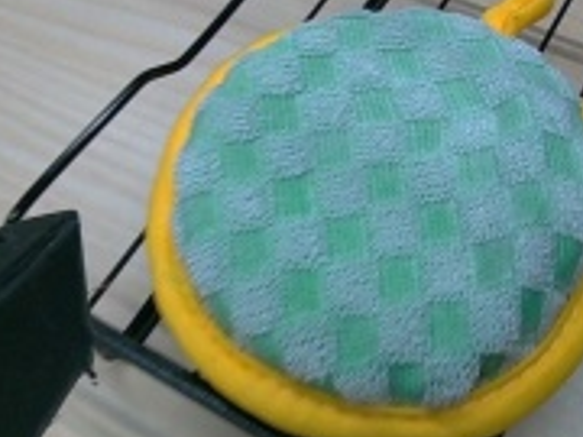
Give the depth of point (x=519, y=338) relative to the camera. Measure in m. 0.145
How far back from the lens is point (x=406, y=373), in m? 0.144
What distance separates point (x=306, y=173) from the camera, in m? 0.165
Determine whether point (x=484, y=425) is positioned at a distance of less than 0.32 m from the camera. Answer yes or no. Yes.
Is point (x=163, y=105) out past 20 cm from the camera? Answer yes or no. Yes.
